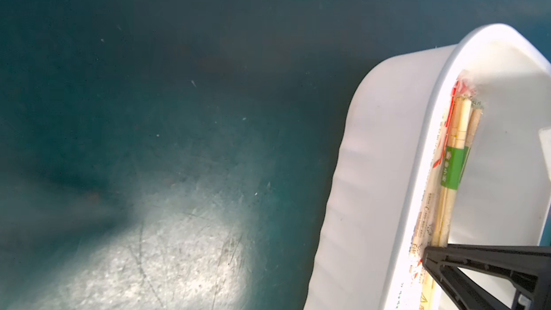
Distance between end-effector fingertips and the shallow white plastic tray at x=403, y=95?
Answer:
3 inches.
